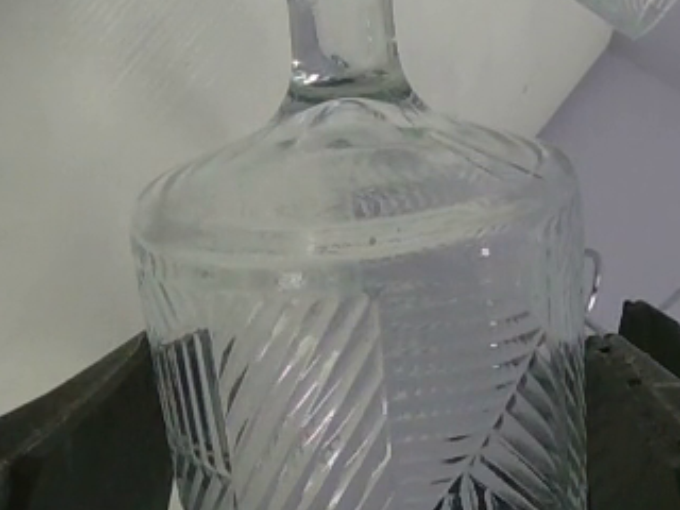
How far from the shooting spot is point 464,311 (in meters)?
0.105

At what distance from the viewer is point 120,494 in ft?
0.389

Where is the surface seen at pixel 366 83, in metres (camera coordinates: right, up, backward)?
(0.004, 0.023, -0.113)

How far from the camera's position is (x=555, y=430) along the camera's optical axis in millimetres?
120

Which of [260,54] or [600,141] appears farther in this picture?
[600,141]

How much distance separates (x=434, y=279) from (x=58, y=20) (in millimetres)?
170

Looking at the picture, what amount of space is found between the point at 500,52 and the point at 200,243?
1.800ft

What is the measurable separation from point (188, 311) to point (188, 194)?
0.016m

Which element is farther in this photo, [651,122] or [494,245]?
[651,122]

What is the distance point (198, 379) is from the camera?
11.6 cm

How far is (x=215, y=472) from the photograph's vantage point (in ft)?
0.393

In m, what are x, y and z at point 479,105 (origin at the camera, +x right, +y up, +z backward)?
(0.114, 0.122, -0.668)

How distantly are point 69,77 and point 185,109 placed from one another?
6.7 centimetres

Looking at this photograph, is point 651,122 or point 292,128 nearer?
point 292,128

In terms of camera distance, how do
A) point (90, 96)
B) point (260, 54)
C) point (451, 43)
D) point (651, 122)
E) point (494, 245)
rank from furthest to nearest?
point (651, 122) → point (451, 43) → point (260, 54) → point (90, 96) → point (494, 245)

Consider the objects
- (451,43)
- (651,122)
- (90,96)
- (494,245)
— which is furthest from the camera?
(651,122)

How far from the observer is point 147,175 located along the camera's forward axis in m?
0.323

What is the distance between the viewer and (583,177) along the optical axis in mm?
984

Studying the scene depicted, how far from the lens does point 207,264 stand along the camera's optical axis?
0.108 metres

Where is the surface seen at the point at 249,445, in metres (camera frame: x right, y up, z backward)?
(-0.012, -0.025, -0.114)

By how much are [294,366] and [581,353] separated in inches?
1.86

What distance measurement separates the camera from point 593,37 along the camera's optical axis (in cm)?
88.3

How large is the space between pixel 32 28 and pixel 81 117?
45 millimetres
